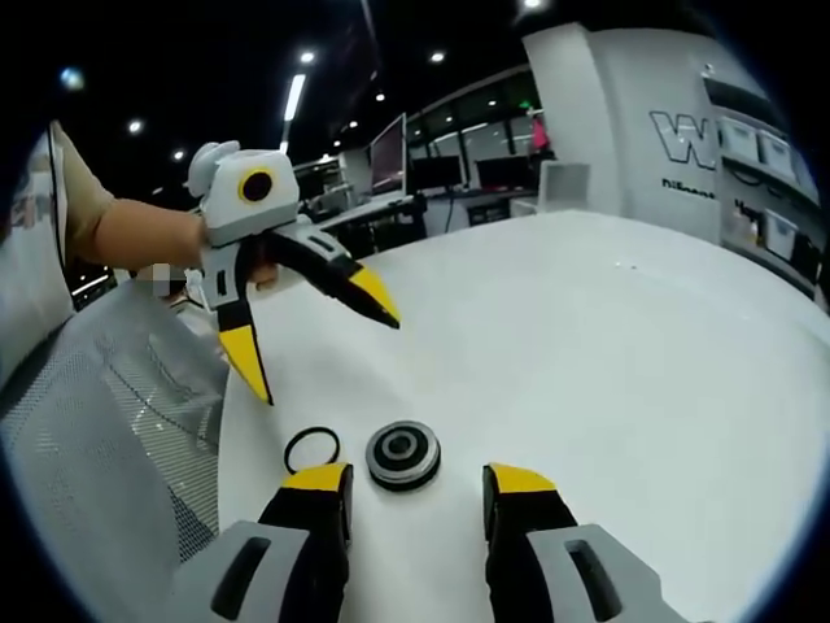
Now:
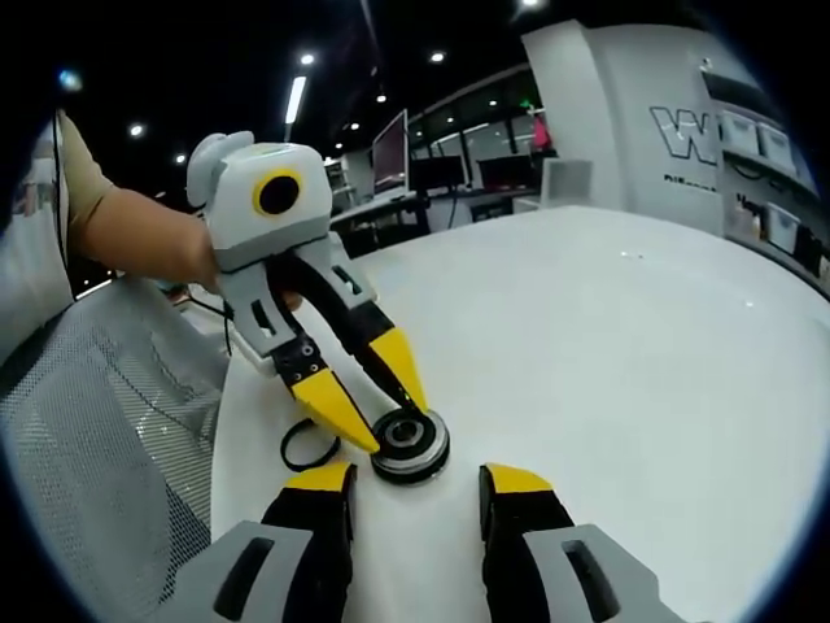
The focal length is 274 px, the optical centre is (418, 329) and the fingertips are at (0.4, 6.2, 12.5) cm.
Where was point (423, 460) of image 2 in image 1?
[417, 471]
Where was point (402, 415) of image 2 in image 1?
[398, 429]
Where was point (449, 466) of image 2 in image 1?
[441, 475]
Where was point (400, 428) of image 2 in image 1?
[395, 441]
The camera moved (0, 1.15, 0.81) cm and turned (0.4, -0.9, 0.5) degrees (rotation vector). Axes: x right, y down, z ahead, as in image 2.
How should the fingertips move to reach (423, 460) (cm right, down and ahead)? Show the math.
Same point in image 1: (417, 471)
Lens distortion: too large to triangulate
Depth ~ 11.8 cm
Right of the camera ~ 0.2 cm
Down from the camera ~ 6.1 cm
From the fingertips = (right, down, depth) - fingertips = (0.2, 6.1, 11.8) - (0.4, 6.2, 12.5) = (-0.2, -0.1, -0.7) cm
Would the fingertips close on that exact spot? yes
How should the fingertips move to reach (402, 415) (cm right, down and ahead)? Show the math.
Same point in image 1: (398, 429)
Lens distortion: too large to triangulate
Depth ~ 14.1 cm
Right of the camera ~ -0.9 cm
Down from the camera ~ 4.6 cm
From the fingertips = (right, down, depth) - fingertips = (-0.9, 4.6, 14.1) - (0.4, 6.2, 12.5) = (-1.3, -1.6, 1.6) cm
Would the fingertips close on that exact spot? no
